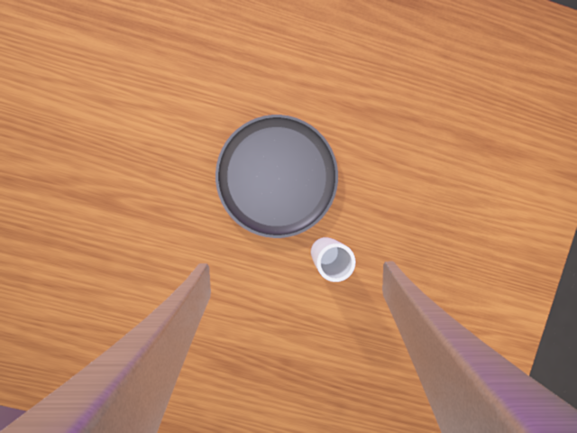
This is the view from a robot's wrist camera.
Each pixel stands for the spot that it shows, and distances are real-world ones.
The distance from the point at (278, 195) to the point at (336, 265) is 102 mm.
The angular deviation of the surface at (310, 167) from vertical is 90 degrees.
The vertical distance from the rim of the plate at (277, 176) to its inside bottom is 8 mm.
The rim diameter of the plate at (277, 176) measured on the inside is 129 mm.
